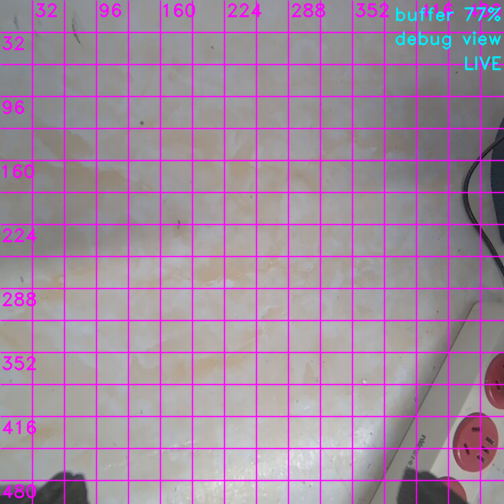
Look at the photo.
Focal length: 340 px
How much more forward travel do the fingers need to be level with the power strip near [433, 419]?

10.6 cm

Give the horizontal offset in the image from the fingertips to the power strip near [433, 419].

right by 13.9 cm

